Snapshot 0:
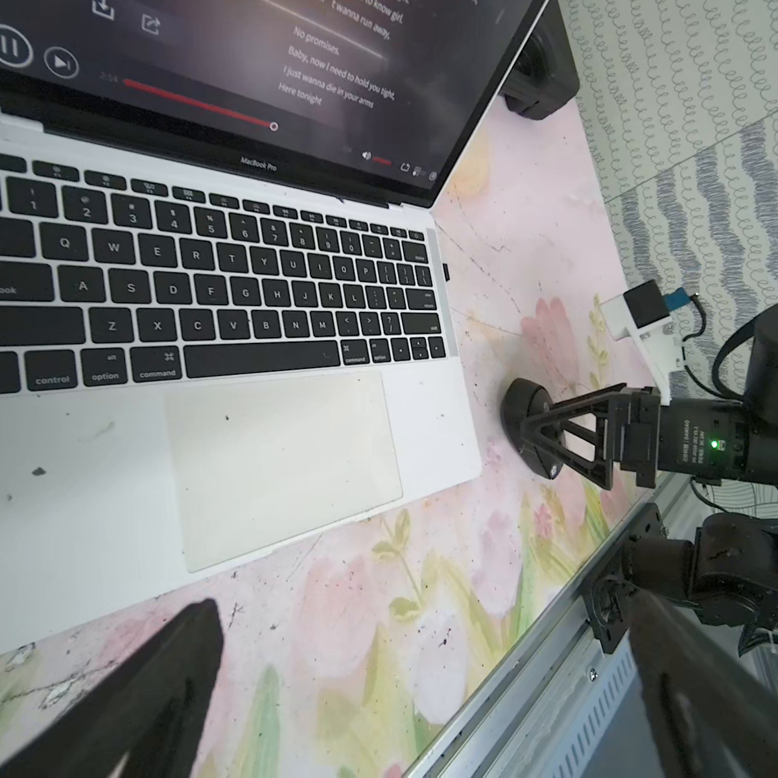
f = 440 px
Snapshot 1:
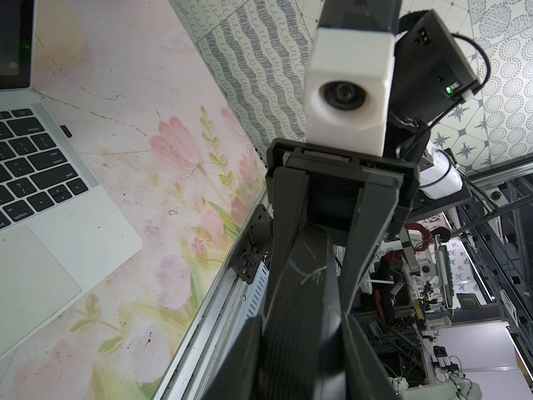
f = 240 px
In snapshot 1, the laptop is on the left.
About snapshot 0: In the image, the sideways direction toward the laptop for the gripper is left.
